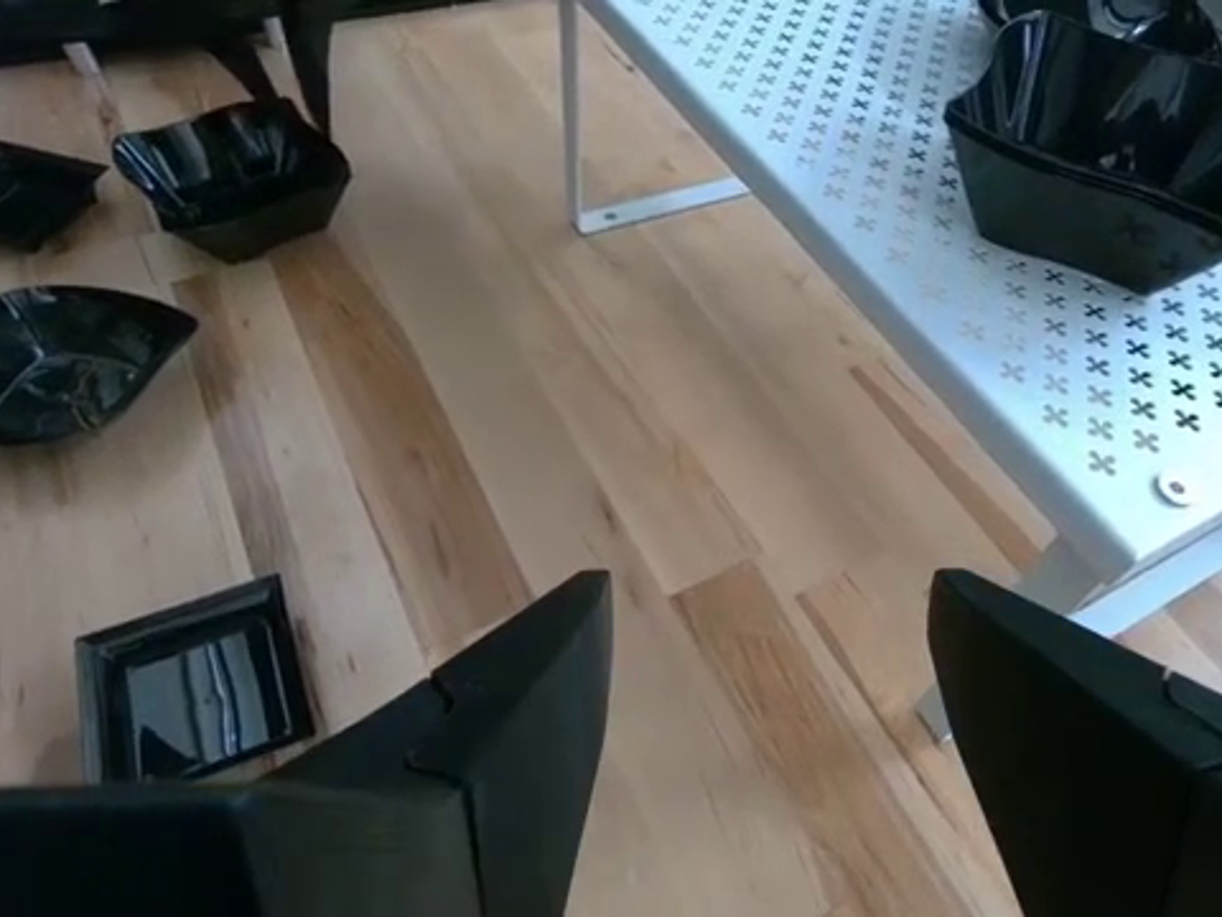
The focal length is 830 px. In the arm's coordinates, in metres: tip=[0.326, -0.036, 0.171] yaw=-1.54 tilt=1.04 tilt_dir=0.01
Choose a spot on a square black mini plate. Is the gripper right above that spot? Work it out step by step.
Square black mini plate: at (194, 704)
Spot straight below the gripper: (708, 899)
Gap right in the picture ≈ -0.169 m
Gap up in the picture ≈ 0.050 m
Picture right, in the arm's axes = (cos(yaw), sin(yaw)) = (cos(-1.54), sin(-1.54)) = (0.031, -1.000)
Picture up, in the arm's axes = (-sin(yaw), cos(yaw)) = (1.000, 0.031)
Move = gap right × picture right + gap up × picture up = -0.169 × (0.031, -1.000) + 0.050 × (1.000, 0.031) = (0.045, 0.171) m
Target = tip + move = (0.326, -0.036) + (0.045, 0.171) = (0.371, 0.135) m
Length of the move = √(0.045² + 0.171²) = 0.177 m
Lined up (within 0.02 m)? 0.177 ≥ 0.02, so no
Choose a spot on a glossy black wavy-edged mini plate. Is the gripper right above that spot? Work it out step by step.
Glossy black wavy-edged mini plate: at (47, 355)
Spot straight below the gripper: (708, 899)
Gap right in the picture ≈ -0.274 m
Gap up in the picture ≈ 0.188 m
Picture right, in the arm's axes = (cos(yaw), sin(yaw)) = (cos(-1.54), sin(-1.54)) = (0.031, -1.000)
Picture up, in the arm's axes = (-sin(yaw), cos(yaw)) = (1.000, 0.031)
Move = gap right × picture right + gap up × picture up = -0.274 × (0.031, -1.000) + 0.188 × (1.000, 0.031) = (0.180, 0.280) m
Target = tip + move = (0.326, -0.036) + (0.180, 0.280) = (0.506, 0.244) m
Length of the move = √(0.180² + 0.280²) = 0.333 m
Lined up (within 0.02 m)? 0.333 ≥ 0.02, so no
